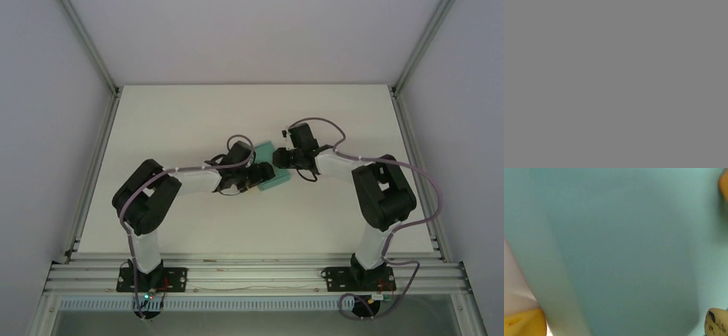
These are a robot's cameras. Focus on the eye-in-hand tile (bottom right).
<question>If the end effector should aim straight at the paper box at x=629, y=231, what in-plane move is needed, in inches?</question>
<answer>0.0 to the right; 1.7 up</answer>
